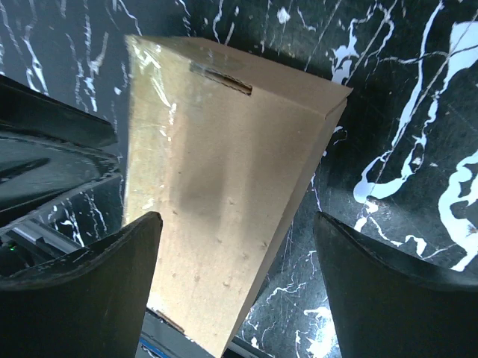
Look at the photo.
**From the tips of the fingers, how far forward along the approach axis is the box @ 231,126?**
0.6 in

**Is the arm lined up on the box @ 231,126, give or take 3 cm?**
no

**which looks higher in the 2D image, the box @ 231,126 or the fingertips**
the box @ 231,126

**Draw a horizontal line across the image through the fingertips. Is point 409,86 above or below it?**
above

